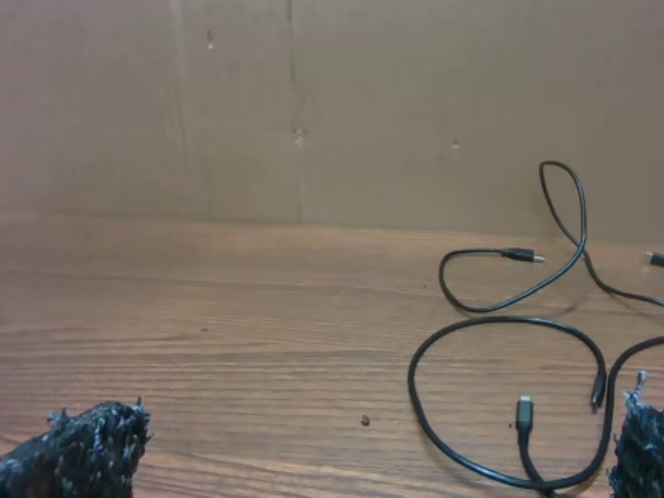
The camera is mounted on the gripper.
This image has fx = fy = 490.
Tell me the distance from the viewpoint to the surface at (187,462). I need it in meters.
The camera is 0.317 meters from the surface at (187,462).
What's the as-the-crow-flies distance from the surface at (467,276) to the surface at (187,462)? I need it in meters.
Somewhere around 0.322 meters.
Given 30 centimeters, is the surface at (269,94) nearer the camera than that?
Nope
